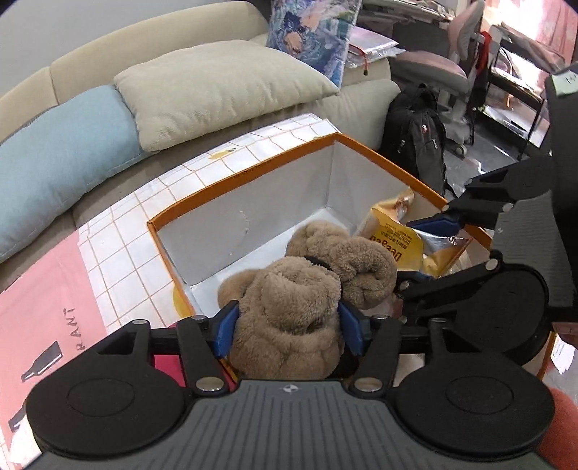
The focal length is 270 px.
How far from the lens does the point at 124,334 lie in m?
0.080

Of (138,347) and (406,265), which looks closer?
(138,347)

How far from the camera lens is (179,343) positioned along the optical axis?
80 mm

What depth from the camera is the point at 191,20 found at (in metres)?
0.796

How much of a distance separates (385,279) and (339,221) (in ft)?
0.661

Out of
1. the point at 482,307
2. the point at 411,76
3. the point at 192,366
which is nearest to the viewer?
the point at 192,366

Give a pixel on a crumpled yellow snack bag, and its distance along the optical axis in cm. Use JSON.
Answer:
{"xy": [393, 242], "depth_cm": 19.5}

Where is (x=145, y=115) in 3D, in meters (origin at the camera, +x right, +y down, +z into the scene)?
(-0.265, -0.230, 0.401)

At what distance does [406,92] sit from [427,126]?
15.0 centimetres

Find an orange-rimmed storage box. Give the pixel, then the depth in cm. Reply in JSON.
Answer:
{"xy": [245, 173], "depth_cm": 23.8}

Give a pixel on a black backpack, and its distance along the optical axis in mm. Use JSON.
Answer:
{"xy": [415, 133], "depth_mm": 694}

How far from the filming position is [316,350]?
0.118m

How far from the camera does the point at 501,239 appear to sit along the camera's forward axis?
104 mm

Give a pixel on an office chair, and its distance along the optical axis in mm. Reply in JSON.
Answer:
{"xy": [444, 65], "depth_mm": 992}

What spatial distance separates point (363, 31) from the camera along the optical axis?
0.726m

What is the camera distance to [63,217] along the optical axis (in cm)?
38.6

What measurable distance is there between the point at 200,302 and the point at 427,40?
1930mm

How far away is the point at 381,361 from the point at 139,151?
501 mm

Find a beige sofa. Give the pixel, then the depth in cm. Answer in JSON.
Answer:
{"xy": [144, 47], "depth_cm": 74.2}

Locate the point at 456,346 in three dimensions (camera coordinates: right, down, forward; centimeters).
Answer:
(5.8, 3.7, 7.7)

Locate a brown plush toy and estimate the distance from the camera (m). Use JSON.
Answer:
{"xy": [289, 307], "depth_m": 0.119}

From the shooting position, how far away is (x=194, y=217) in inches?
8.95

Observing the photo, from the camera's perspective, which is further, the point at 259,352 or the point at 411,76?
the point at 411,76
